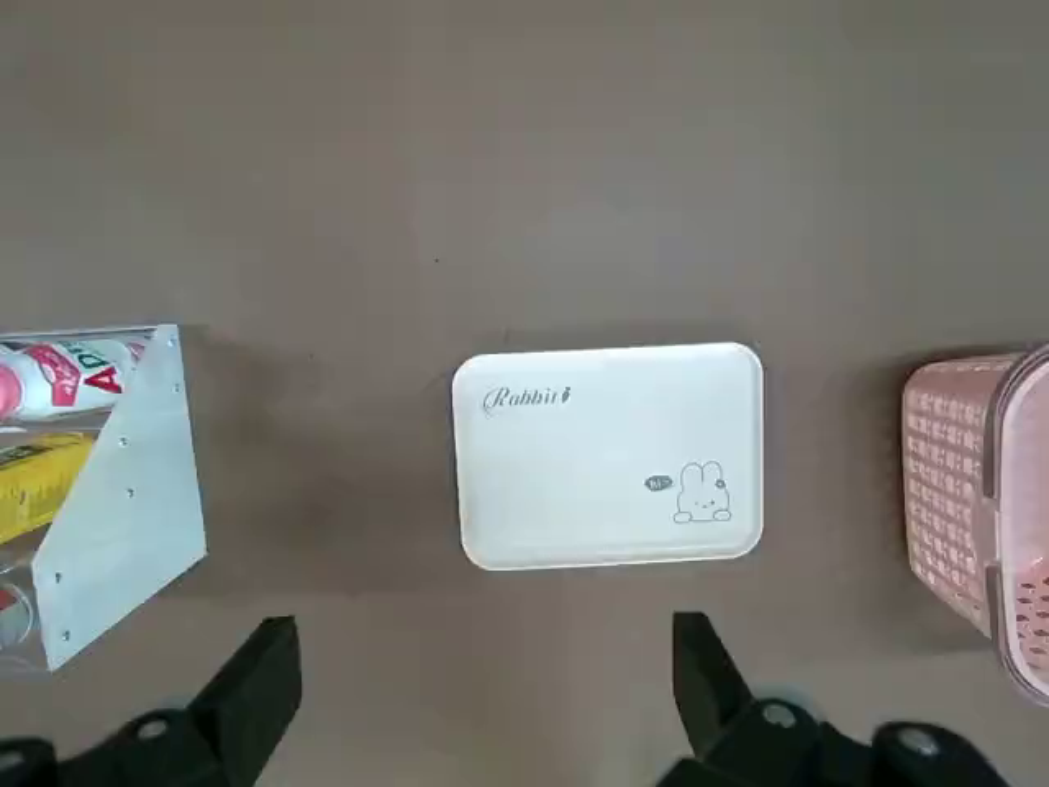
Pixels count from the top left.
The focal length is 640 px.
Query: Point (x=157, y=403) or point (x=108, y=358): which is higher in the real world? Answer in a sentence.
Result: Of point (x=157, y=403) and point (x=108, y=358), point (x=108, y=358) is higher.
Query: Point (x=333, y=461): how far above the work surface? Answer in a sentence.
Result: Measured up from the work surface, point (x=333, y=461) is at 0.0 inches.
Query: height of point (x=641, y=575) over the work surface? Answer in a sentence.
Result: Relative to the work surface, the height of point (x=641, y=575) is 0.0 inches.
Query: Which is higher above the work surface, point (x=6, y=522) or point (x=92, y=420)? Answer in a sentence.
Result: Of point (x=6, y=522) and point (x=92, y=420), point (x=6, y=522) is higher.
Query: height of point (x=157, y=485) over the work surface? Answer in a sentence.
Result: Point (x=157, y=485) is 2.7 inches above the work surface.
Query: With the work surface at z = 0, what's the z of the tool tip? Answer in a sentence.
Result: To bring its tips level with the work surface, the hand must descend 18.9 inches.
